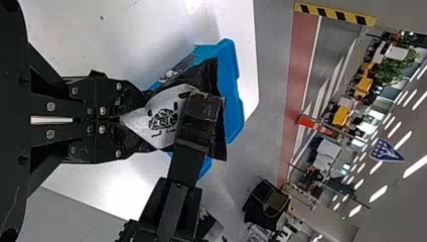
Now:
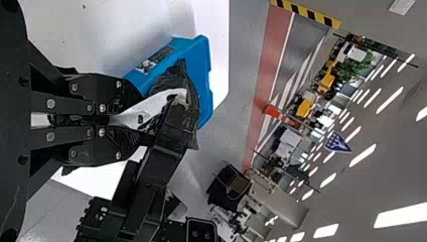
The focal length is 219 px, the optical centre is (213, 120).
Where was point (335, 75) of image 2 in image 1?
[373, 77]
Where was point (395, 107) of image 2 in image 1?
out of view
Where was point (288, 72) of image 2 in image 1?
[320, 78]
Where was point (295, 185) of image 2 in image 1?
[339, 200]
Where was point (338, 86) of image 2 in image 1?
[378, 89]
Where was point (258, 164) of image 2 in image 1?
[295, 179]
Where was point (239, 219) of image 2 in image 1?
[279, 238]
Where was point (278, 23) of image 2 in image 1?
[304, 30]
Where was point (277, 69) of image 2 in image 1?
[307, 76]
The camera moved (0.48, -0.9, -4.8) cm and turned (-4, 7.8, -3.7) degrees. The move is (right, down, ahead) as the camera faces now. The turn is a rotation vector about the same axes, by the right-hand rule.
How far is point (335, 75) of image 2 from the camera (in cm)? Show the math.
Match in image 1: (373, 77)
Lens distortion: small
With the camera's turn undone = (373, 77) rotated by (4, -7.8, 3.7) degrees = (336, 74)
Disparity in x = 336 - 335 = 1 px, too small to triangulate
Depth by eye ≈ 847.7 cm
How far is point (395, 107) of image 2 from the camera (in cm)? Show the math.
Match in image 1: out of view, so can't triangulate
Depth by eye ≈ 513.4 cm
